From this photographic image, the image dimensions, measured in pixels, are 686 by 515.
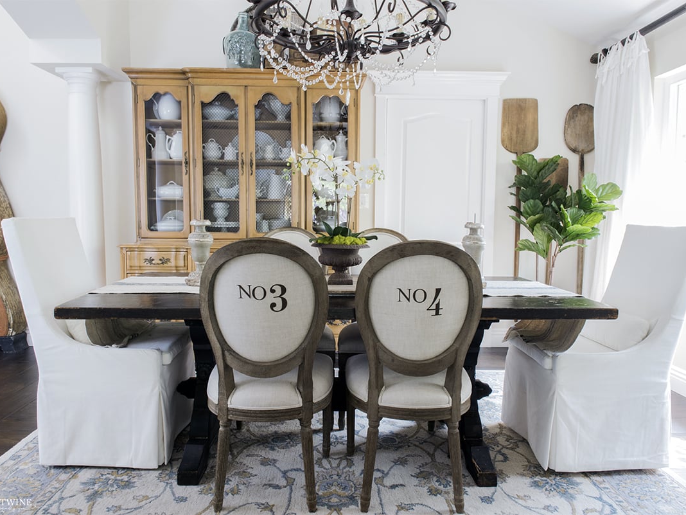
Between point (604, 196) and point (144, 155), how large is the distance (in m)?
3.24

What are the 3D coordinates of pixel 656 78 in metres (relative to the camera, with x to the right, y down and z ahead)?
(2.06, -1.18, 3.21)

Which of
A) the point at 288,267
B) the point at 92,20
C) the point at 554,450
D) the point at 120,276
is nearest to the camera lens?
the point at 288,267

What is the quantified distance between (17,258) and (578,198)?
321 cm

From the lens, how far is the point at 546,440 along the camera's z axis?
197 centimetres

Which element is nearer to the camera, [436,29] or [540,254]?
[436,29]

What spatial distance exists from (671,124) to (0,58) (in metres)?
4.85

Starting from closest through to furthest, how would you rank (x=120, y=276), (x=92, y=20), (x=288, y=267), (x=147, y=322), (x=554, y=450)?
1. (x=288, y=267)
2. (x=554, y=450)
3. (x=147, y=322)
4. (x=92, y=20)
5. (x=120, y=276)

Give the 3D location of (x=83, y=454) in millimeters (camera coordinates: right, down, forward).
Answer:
(-1051, 796, 1948)

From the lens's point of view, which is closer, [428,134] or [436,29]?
[436,29]

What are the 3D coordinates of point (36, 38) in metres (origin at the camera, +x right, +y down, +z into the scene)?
(-2.10, -1.50, 3.29)

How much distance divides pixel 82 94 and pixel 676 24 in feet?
13.0

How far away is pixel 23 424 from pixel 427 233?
290cm

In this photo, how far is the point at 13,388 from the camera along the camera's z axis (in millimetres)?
2871

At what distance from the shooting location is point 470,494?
184 centimetres

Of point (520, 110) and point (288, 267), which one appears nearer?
point (288, 267)

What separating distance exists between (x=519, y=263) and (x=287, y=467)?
107 inches

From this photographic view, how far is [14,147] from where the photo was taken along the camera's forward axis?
373cm

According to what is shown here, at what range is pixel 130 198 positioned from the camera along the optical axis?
12.7 feet

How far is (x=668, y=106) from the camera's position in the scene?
3182 mm

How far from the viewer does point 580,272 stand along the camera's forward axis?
396cm

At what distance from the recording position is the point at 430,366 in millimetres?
1655

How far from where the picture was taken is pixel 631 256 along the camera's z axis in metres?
2.22
